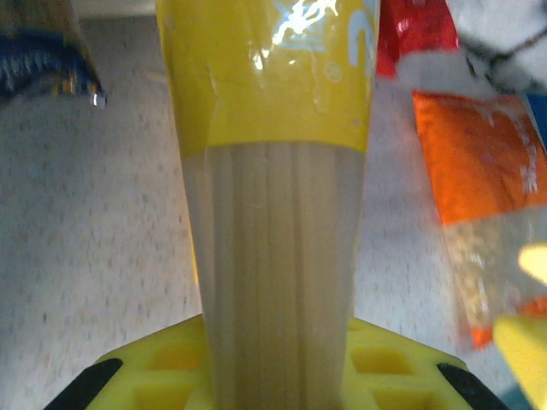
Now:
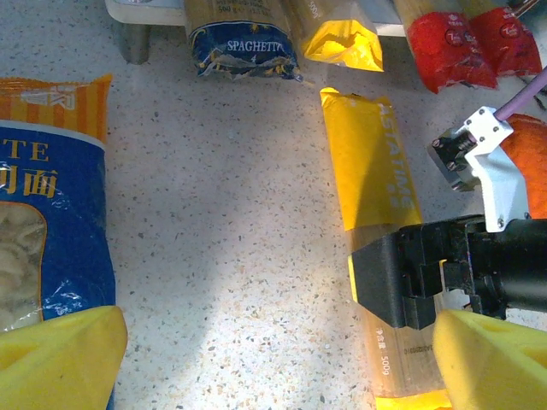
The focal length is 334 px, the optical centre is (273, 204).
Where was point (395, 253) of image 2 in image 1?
moved
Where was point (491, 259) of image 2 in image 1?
moved
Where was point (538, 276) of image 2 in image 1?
moved
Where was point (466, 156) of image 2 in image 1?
moved
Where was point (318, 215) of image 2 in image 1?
[163, 264]
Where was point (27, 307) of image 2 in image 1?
out of view
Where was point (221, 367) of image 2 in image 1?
out of view
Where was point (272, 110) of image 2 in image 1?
[100, 125]
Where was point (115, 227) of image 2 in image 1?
out of view
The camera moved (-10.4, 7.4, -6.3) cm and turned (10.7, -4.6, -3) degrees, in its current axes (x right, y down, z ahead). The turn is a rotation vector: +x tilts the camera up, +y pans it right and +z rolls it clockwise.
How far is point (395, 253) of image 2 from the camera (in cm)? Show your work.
Same point in image 1: it moved, so can't triangulate
Estimated depth ~ 20.5 cm
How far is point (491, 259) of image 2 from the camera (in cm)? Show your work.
Same point in image 1: it moved, so can't triangulate
Estimated depth ~ 19.0 cm
